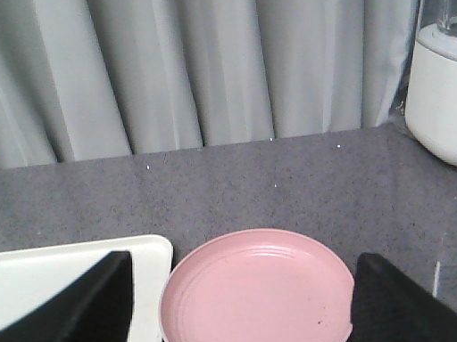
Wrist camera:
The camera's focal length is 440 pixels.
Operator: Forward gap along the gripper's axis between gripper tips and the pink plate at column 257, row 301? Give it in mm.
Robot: 285
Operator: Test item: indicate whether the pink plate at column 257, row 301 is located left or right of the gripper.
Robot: right
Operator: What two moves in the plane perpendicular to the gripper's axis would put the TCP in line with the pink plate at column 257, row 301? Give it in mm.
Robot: right: 15; down: 222
